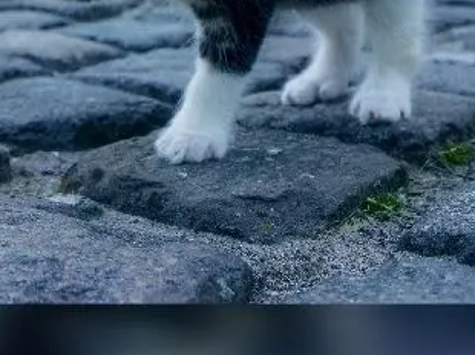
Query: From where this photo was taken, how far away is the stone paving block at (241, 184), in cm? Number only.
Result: 94.8
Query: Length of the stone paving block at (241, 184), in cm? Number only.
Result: 15.0
